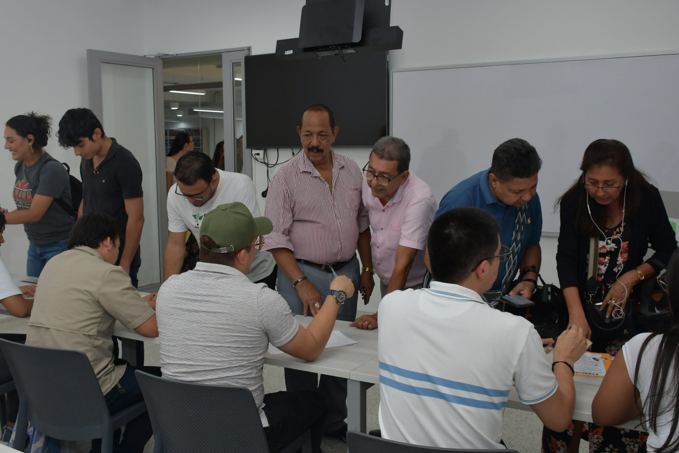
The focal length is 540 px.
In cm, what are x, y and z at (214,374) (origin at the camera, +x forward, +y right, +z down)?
(163, -38, 45)

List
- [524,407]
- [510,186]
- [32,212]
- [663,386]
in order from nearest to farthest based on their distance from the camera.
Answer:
[663,386], [524,407], [510,186], [32,212]

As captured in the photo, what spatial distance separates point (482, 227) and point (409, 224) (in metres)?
0.89

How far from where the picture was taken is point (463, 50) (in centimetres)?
412

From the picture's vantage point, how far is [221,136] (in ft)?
22.8

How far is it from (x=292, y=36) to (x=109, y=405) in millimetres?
3659

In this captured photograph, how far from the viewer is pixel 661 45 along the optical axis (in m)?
3.54

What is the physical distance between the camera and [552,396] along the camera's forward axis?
129cm

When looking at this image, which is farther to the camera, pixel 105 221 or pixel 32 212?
pixel 32 212

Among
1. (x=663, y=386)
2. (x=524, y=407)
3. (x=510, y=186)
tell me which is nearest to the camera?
(x=663, y=386)

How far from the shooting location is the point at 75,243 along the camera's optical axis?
2.12m

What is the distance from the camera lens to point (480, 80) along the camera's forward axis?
4051mm

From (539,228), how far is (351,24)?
124 centimetres

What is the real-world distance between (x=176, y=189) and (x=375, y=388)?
1.70 meters

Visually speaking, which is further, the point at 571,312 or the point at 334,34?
the point at 334,34

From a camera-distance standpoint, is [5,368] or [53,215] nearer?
[5,368]

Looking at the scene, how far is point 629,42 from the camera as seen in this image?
11.9 feet

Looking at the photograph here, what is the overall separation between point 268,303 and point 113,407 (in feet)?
2.90

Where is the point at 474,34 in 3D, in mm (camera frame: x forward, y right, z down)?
(4070, 1025, -1454)

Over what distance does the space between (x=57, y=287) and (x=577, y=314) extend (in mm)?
1958

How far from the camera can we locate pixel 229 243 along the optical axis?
1.69 metres

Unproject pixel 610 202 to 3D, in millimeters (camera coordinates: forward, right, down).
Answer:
(2068, 1043, -92)

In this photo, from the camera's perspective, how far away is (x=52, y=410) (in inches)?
75.1
